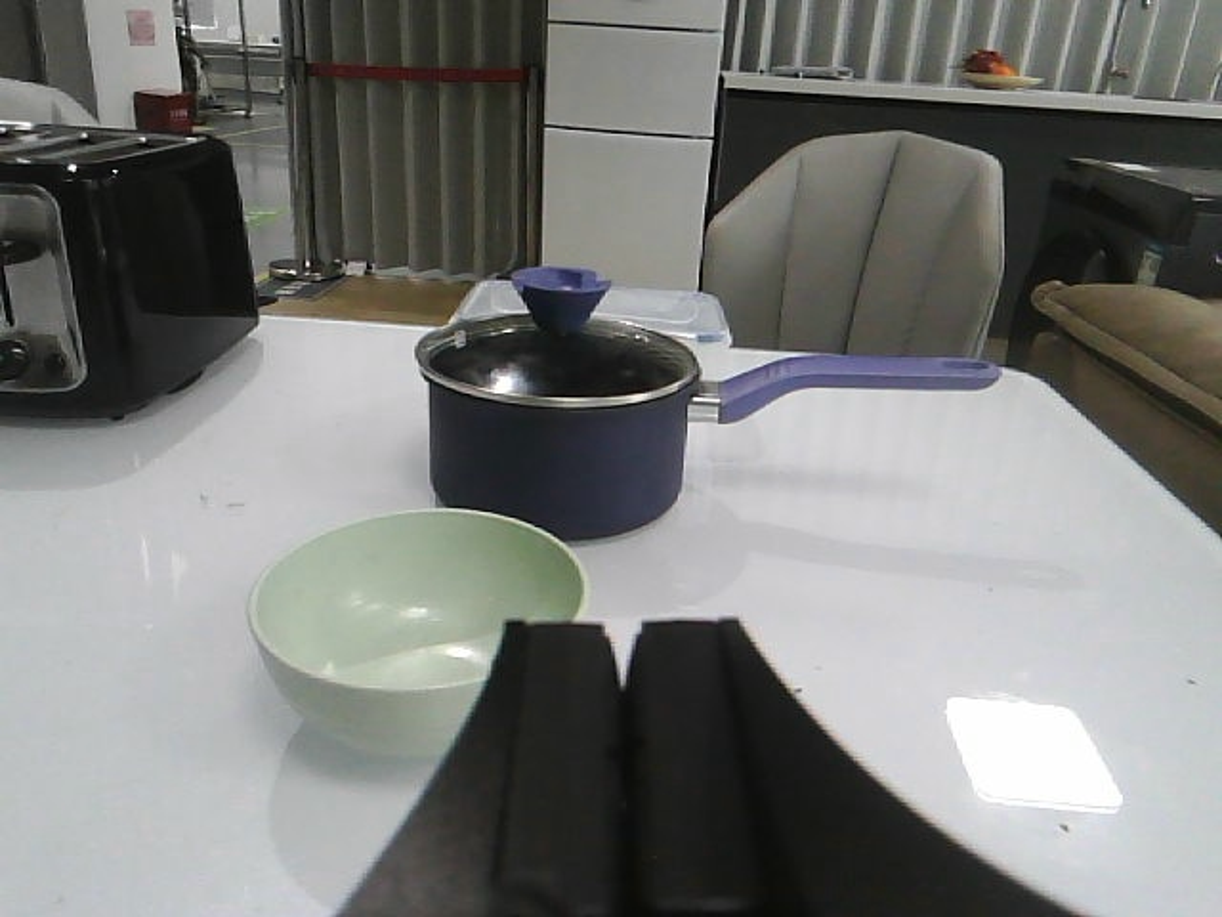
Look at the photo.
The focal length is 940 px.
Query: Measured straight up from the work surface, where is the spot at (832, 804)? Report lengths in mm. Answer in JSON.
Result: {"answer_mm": 210}
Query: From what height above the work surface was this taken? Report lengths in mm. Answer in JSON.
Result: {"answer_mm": 267}
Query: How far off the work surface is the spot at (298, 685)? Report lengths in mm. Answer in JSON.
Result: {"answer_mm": 47}
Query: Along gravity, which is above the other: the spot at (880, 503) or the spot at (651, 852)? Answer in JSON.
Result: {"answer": "spot at (651, 852)"}
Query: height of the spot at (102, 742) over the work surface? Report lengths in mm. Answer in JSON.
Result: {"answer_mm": 0}
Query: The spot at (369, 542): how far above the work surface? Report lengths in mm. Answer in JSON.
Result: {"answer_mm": 43}
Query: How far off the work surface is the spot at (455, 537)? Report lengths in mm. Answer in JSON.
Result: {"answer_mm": 44}
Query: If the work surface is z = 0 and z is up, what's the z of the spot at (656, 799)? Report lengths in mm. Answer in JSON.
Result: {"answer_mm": 205}
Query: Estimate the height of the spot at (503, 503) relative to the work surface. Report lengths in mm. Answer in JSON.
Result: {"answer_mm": 26}
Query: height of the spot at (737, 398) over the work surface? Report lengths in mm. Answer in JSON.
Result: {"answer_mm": 69}
